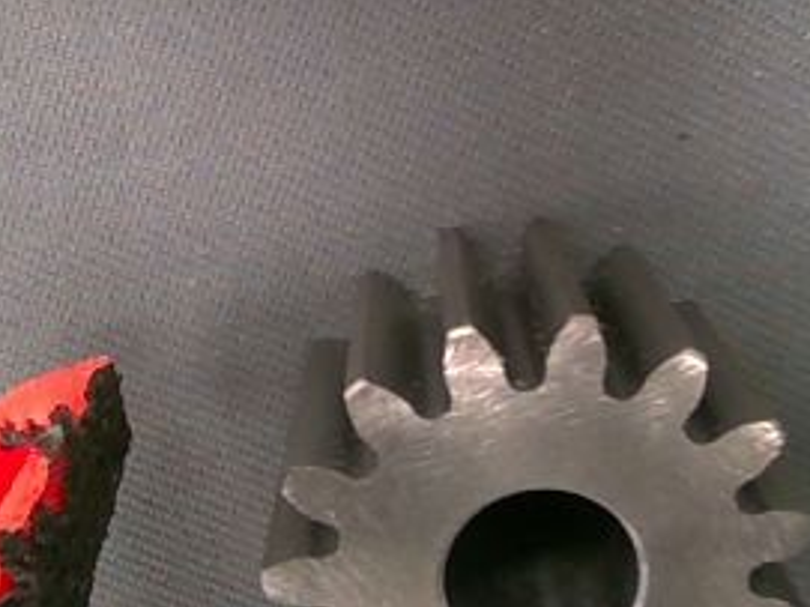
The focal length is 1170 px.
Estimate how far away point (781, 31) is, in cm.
10.3
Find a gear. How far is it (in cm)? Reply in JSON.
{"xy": [515, 542], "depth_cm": 9.9}
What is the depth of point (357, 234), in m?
0.11
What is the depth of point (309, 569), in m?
0.09
